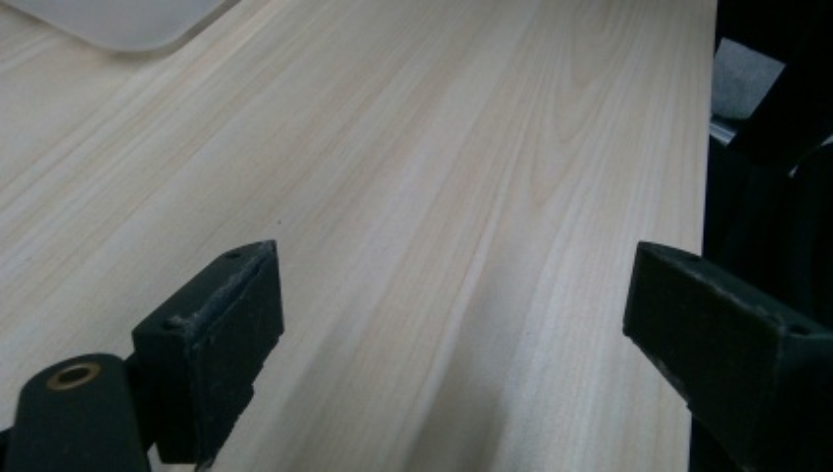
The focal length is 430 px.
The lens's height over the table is 130 millimeters.
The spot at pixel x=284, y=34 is 0 millimeters above the table.
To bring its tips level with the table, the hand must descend 31 millimeters.
